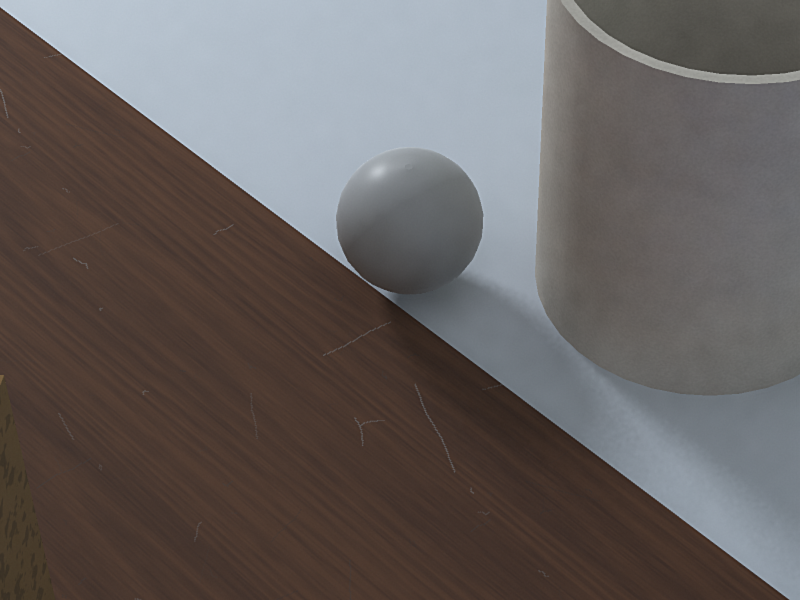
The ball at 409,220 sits 55.1 cm from the camera.
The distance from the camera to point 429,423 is 54.8 cm.
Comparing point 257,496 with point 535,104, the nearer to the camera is point 257,496.
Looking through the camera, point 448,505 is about 52.9 cm away.
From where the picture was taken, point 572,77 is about 50.7 cm away.
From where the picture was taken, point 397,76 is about 64.6 cm away.
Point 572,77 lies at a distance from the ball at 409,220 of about 6.8 cm.
